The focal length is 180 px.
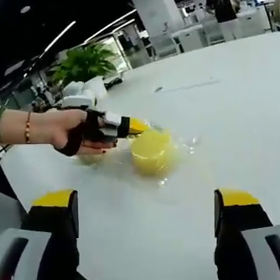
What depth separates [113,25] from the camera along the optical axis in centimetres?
499.0

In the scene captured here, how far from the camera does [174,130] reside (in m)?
0.387

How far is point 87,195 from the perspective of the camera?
1.107 ft

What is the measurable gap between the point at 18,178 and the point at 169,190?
0.619 meters

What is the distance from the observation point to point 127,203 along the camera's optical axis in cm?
27.9

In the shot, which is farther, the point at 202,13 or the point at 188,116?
the point at 202,13

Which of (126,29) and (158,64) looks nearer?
(158,64)

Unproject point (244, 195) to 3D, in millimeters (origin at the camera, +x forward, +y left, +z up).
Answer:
(91, -62, -36)

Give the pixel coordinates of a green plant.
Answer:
(81, 63)

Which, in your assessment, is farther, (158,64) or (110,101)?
(158,64)

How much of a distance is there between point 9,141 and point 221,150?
0.371 meters

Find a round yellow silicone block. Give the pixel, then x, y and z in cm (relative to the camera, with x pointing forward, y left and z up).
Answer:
(151, 151), at (30.1, -1.9, -1.9)

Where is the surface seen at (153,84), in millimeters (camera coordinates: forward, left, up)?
(750, -57, 245)

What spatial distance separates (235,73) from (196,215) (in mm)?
463

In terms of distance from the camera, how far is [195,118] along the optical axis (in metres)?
0.385

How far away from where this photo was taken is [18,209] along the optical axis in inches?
15.92

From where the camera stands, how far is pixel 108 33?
511.3 centimetres

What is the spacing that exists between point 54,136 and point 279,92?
469 millimetres

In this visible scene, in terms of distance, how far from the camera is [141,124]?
1.148 ft
